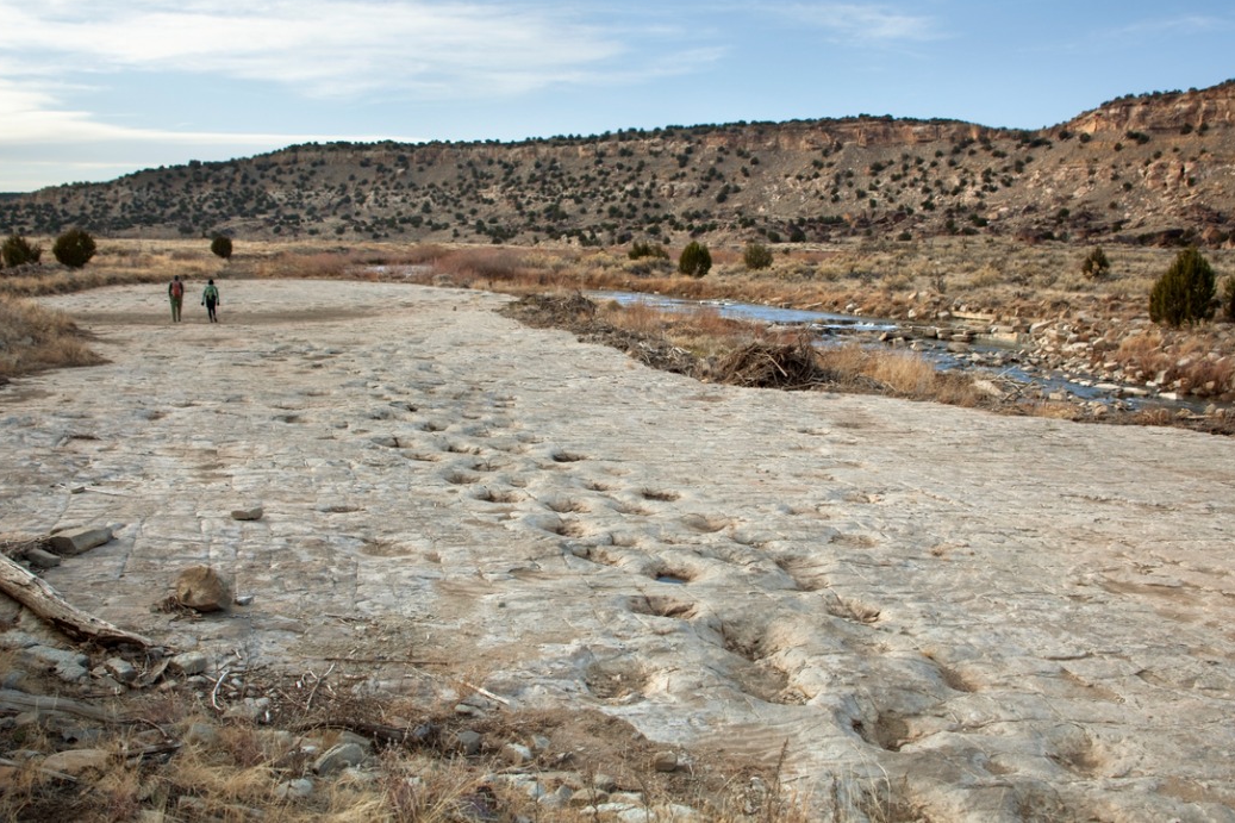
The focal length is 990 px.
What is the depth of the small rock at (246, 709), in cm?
381.6
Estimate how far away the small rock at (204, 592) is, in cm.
475.0
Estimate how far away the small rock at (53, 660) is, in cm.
399.0
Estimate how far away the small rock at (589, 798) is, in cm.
338.7
